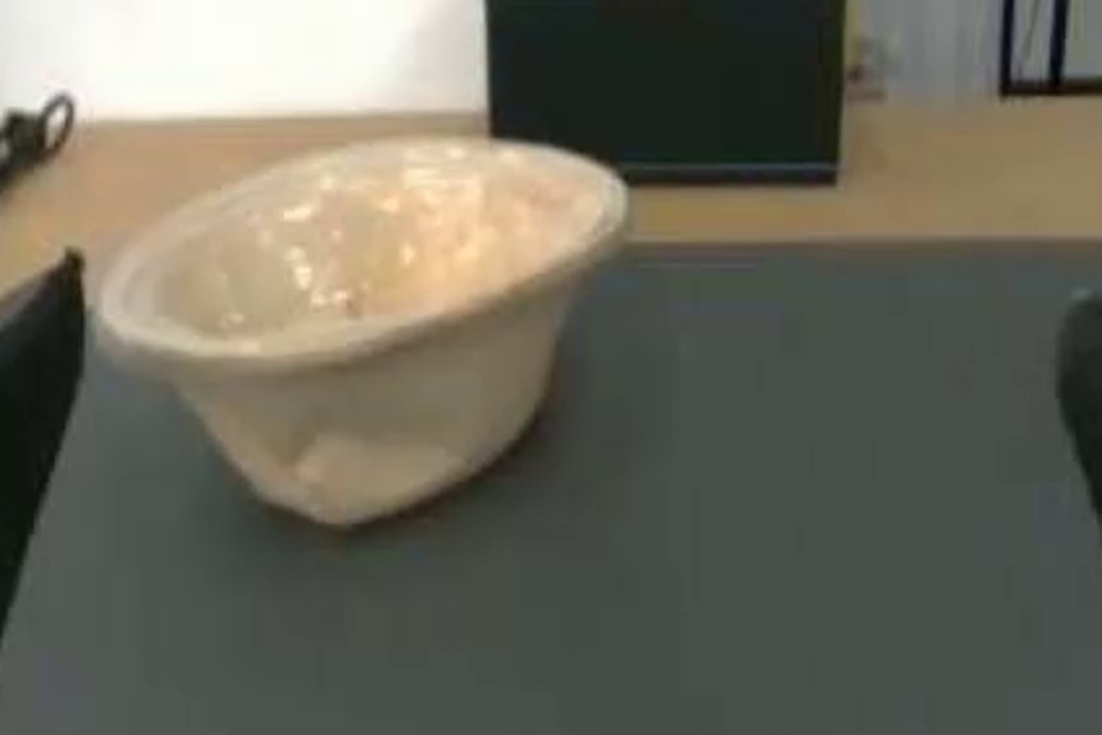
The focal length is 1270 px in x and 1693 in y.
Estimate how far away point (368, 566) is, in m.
0.44
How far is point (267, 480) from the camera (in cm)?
44.8
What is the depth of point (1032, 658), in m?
0.39
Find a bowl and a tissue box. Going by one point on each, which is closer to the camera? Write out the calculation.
Bowl: at (355, 353), depth ≈ 40.1 cm
Tissue box: at (657, 66), depth ≈ 71.9 cm
Comparison: 40.1 < 71.9
Answer: bowl
